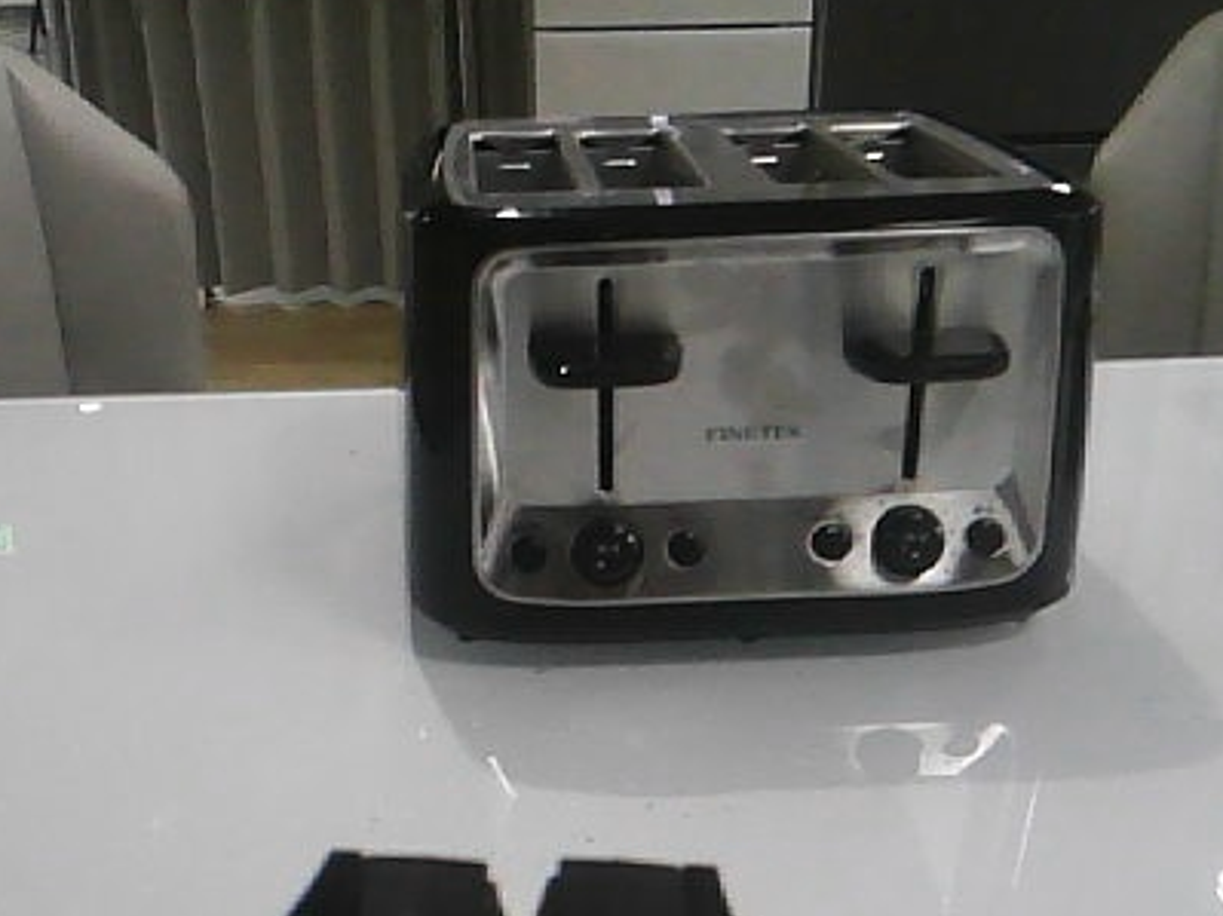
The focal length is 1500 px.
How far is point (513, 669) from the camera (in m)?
0.585
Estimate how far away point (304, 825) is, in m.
0.489
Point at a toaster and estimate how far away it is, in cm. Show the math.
Position in the image: (749, 366)
Endpoints: (409, 376), (1086, 376)
Apparent span = 1086 - 409 = 677 px
Actual span ≈ 24.9 cm
Distance = focal length * actual span / apparent span = 1500 * 24.9 / 677 = 55.2 cm
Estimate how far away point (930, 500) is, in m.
0.572
